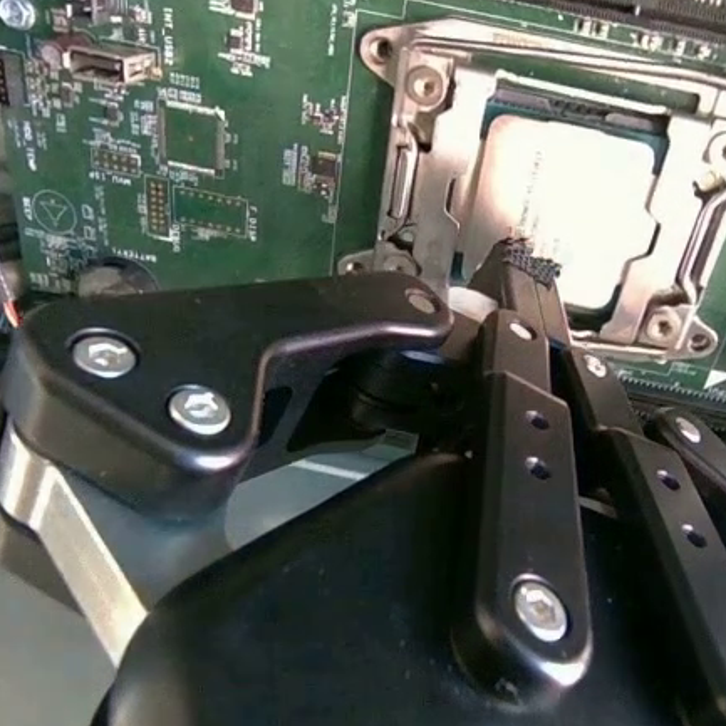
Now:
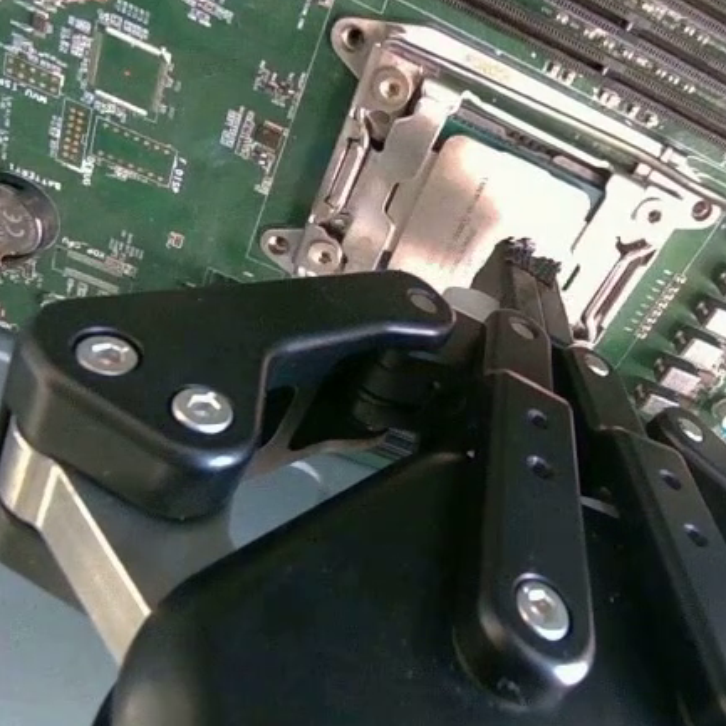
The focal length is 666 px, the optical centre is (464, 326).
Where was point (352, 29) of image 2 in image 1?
[379, 41]
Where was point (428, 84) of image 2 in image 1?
[461, 73]
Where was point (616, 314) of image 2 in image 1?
[713, 269]
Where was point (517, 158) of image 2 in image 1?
[567, 125]
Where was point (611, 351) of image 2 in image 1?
[718, 311]
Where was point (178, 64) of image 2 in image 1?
[232, 118]
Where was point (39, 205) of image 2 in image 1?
[140, 279]
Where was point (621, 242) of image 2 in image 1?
[699, 188]
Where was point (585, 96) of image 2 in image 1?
[625, 45]
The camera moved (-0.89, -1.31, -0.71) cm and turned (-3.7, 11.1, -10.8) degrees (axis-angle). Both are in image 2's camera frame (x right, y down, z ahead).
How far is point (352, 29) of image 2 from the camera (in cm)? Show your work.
In image 1: (379, 41)
Lens distortion: small
Corrected for the turn = (379, 41) rotated by (3.7, -11.1, 10.8) degrees = (303, -48)
Parallax in y = -48 - 29 = -77 px
Pixels from centre = -48 - 326 = -374 px
Depth = (focal length * move down - pixels from centre * move ahead) / parallax = (666 * (-1.31) - (-374) * (-0.71)) / (-77) = (-872.46 - 265.54) / (-77) = -1138 / (-77) = 14.8 cm
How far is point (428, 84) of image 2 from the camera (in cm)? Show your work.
In image 1: (461, 73)
Lens distortion: small
Corrected for the turn = (461, 73) rotated by (3.7, -11.1, 10.8) degrees = (383, 11)
Parallax in y = 11 - 84 = -73 px
Pixels from centre = 11 - 326 = -315 px
Depth = (focal length * move down - pixels from centre * move ahead) / parallax = (666 * (-1.31) - (-315) * (-0.71)) / (-73) = (-872.46 - 223.65) / (-73) = -1096.11 / (-73) = 15.0 cm
